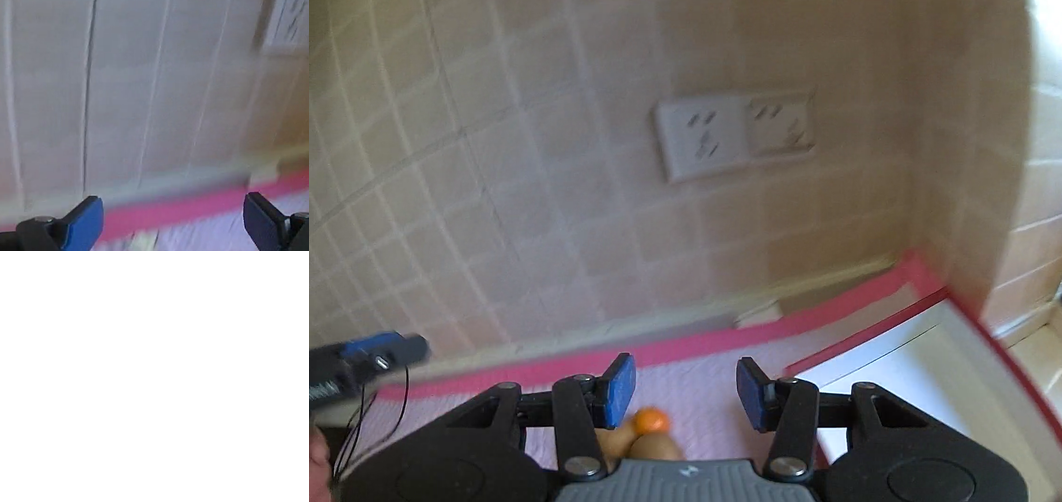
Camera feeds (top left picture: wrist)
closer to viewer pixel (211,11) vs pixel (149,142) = pixel (211,11)
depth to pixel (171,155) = 44 cm
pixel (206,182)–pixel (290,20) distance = 25 cm
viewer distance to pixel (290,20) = 39 cm
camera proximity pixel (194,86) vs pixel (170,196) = pixel (194,86)
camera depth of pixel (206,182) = 48 cm
